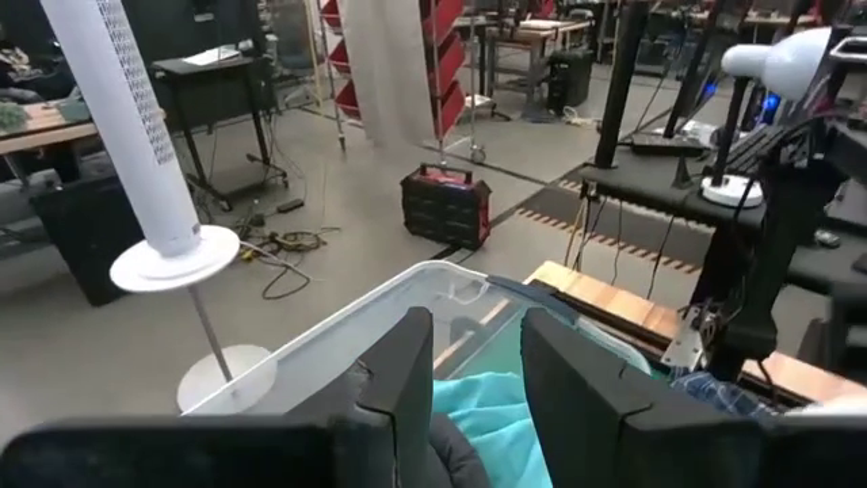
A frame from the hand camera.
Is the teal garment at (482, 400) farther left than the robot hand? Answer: No
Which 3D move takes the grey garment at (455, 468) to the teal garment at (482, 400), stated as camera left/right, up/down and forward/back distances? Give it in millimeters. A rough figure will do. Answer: 35 millimetres right / 34 millimetres up / 91 millimetres forward
